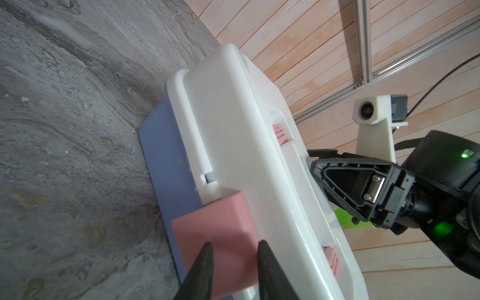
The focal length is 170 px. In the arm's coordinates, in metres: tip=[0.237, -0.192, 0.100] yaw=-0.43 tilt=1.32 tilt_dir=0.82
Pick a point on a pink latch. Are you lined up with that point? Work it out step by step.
Pink latch: pixel (220, 228)
Going straight down, the gripper lands at: (225, 254)
Error right in the image ≈ -0.005 m
Error up in the image ≈ 0.012 m
Image right, in the arm's axes = (cos(yaw), sin(yaw)) = (cos(-0.43), sin(-0.43)) = (0.909, -0.417)
Image up, in the arm's axes = (-sin(yaw), cos(yaw)) = (0.417, 0.909)
Move = error right × image right + error up × image up = -0.005 × (0.909, -0.417) + 0.012 × (0.417, 0.909) = (0.000, 0.013) m
Goal = tip + move = (0.237, -0.192) + (0.000, 0.013) = (0.237, -0.179) m
Length of the move = √(0.000² + 0.013²) = 0.013 m
Lined up (within 0.02 m)? 0.013 < 0.02, so yes
